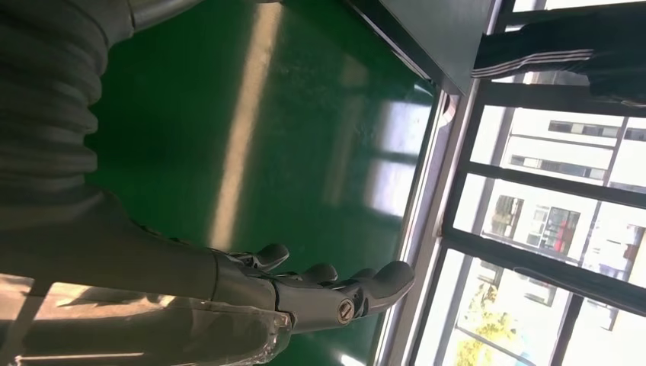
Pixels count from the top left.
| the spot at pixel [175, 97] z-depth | 29.3 cm |
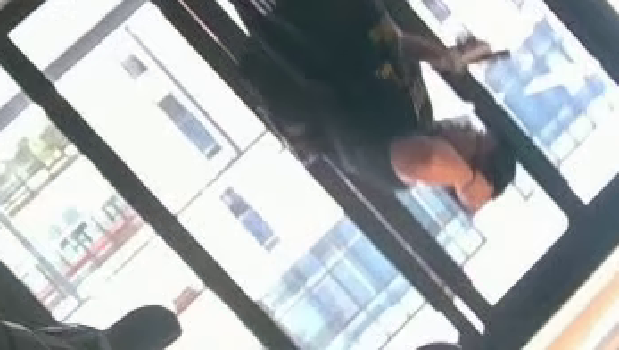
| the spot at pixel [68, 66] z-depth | 244.5 cm |
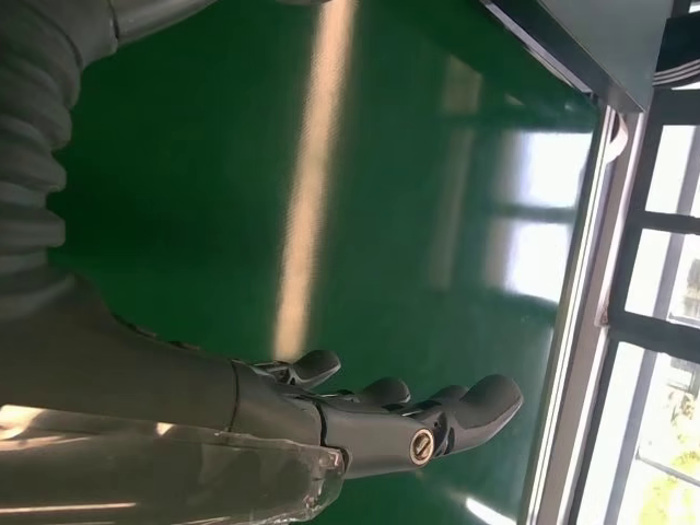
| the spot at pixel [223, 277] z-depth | 31.2 cm |
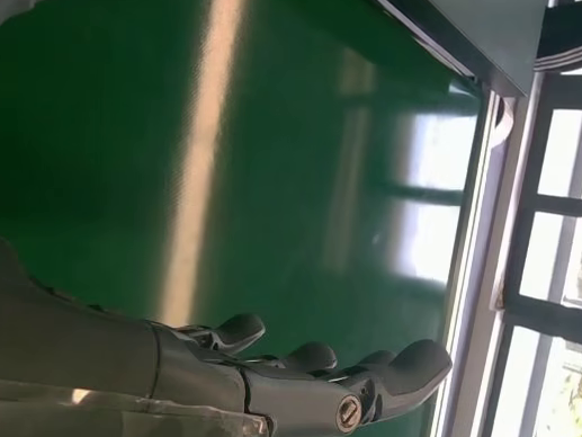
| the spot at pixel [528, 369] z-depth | 220.9 cm |
